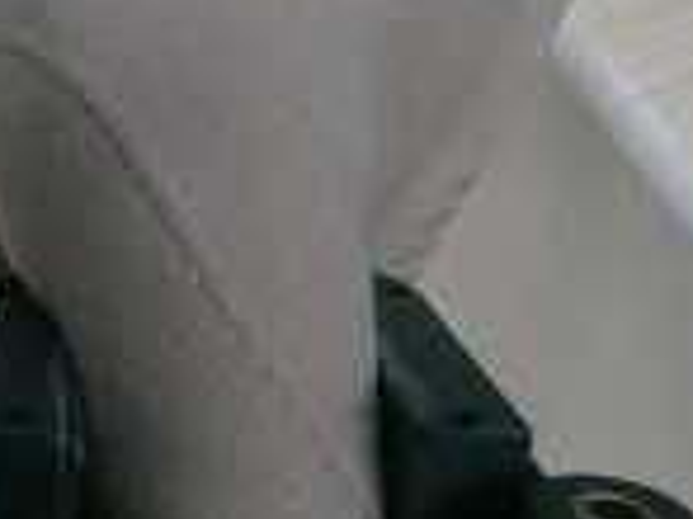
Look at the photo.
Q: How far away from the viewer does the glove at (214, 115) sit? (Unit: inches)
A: 3.5 inches
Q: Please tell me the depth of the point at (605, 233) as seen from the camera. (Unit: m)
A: 0.334 meters
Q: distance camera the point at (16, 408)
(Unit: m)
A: 0.076 meters
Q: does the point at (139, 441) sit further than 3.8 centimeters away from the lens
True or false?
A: True
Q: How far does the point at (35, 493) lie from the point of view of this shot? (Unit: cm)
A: 7.4 centimeters
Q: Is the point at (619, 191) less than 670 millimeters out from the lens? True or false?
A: True
